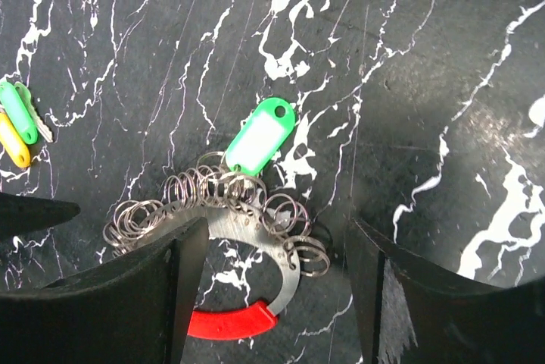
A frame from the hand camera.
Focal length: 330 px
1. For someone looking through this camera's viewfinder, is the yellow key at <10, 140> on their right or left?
Left.
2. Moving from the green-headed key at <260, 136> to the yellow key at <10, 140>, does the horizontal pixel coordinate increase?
No.
